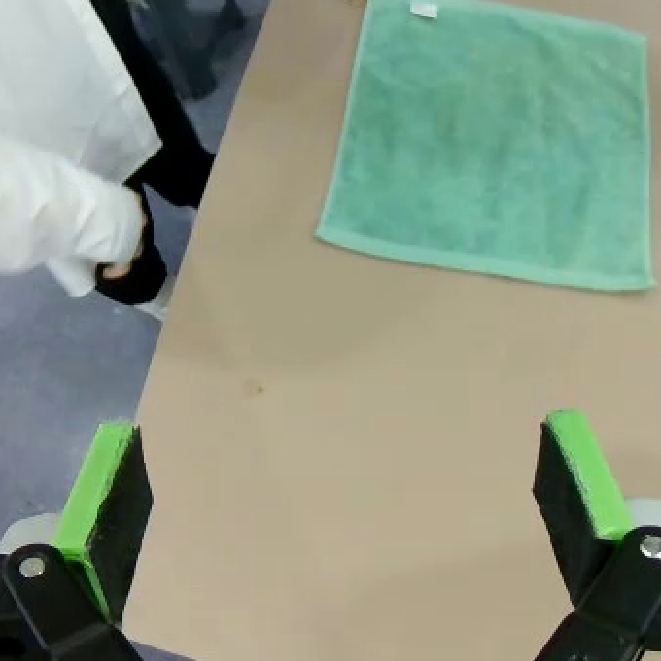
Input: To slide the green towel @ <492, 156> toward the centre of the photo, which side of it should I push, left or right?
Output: Right.
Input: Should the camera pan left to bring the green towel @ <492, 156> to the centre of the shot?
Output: No.
